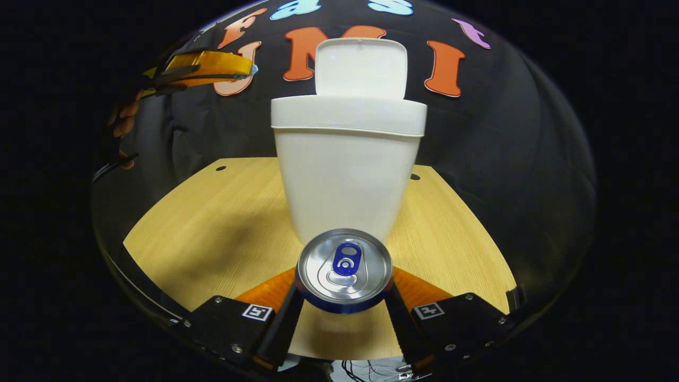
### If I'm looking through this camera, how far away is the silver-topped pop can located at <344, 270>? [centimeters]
9.3

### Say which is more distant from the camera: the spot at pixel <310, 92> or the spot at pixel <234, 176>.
spot at pixel <234, 176>

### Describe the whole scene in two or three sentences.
A gripper holds a drink can with a silver top and a blue pull tab above a light wooden surface. Behind it stands a white bin with its lid raised. Colourful letters are attached to a dark backdrop, and the fisheye view is surrounded by black.

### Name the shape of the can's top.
Round, like a circle

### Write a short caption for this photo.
Gripper holding a can near an open white bin

